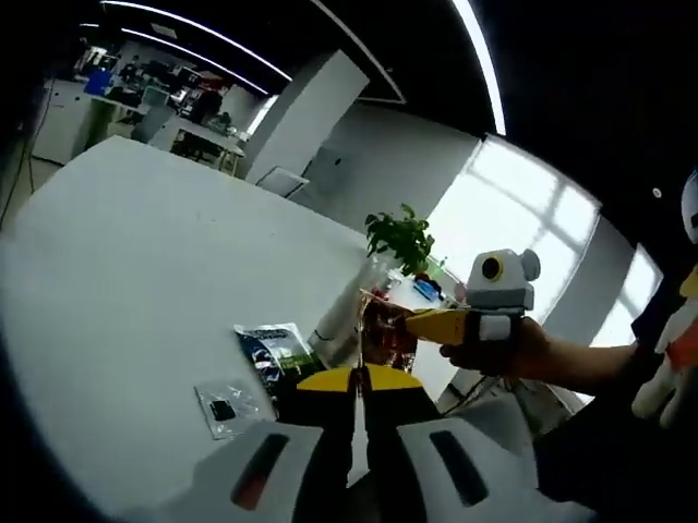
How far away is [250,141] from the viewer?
262.2 cm

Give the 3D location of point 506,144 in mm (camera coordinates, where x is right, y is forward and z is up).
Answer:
(1876, 2079, 1430)

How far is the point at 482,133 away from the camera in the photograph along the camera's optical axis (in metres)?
2.283

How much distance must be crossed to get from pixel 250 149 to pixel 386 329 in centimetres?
317.2

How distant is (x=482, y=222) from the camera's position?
2243mm

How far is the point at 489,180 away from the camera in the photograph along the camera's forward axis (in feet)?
7.317

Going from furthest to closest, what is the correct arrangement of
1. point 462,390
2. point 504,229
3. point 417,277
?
point 504,229 > point 462,390 > point 417,277

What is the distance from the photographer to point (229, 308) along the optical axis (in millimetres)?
305

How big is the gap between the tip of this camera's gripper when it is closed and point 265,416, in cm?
16.6

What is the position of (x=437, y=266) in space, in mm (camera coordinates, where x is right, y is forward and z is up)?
(695, 1801, -42)

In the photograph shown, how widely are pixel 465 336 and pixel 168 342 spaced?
0.978ft

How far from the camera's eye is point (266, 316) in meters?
0.350

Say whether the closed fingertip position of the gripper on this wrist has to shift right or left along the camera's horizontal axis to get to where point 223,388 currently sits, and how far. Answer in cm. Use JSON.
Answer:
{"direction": "left", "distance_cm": 13.9}

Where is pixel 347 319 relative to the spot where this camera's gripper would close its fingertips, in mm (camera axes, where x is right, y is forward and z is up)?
(-6, 206, -35)

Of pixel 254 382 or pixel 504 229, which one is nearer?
pixel 254 382

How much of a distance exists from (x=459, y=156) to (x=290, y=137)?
214.1cm

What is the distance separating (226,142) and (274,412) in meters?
2.973

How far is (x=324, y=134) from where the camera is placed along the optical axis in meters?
2.808

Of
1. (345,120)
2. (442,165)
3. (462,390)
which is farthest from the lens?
(345,120)

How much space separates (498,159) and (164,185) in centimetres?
302.7

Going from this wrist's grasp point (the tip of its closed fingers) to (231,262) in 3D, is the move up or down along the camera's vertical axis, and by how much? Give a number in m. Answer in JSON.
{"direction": "up", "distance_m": 0.049}

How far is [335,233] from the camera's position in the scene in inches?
49.42

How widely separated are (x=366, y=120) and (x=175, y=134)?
2.897 meters

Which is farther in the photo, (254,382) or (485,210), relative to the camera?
(485,210)

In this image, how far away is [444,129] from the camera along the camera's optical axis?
2577 millimetres

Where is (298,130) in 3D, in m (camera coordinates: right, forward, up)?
(-0.701, 2.538, 1.674)
